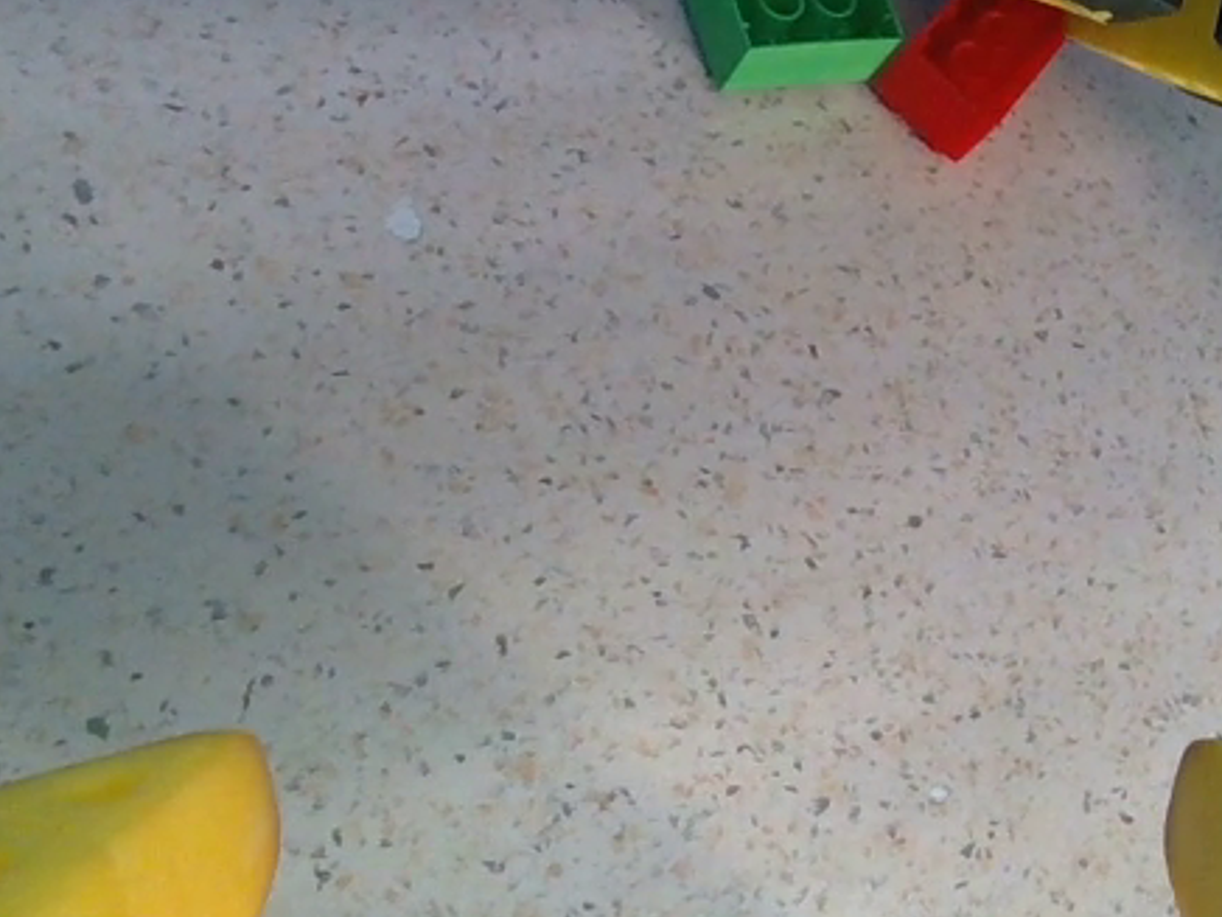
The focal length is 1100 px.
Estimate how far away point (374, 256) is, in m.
0.237
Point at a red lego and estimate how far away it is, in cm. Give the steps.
Location: (968, 68)
Opposite edges: (935, 20), (1017, 102)
Apparent span = √((1017 − 935)² + (102 − 20)²) = 116 px
Real span ≈ 3.1 cm
Distance from the camera = focal length × real span ÷ apparent span = 1100 × 3.1 ÷ 116 = 29.4 cm
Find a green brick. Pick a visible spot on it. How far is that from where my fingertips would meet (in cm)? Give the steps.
Where the fingertips would meet: at (718, 797), depth ≈ 9.3 cm
Green brick: at (788, 12), depth ≈ 27.8 cm
Ahead = object depth − fingertip depth = 27.8 − 9.3 = 18.5 cm
Right of the fingertips ≈ 2.1 cm
Down from the fingertips ≈ -13.2 cm
Total distance = √(ahead² + right² + down²) = √(18.5² + 2.1² + (-13.2)²) = 22.8 cm
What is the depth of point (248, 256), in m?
0.227
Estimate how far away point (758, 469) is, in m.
0.254
